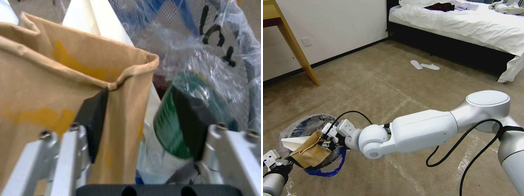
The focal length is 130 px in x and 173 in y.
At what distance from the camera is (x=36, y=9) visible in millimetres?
1049
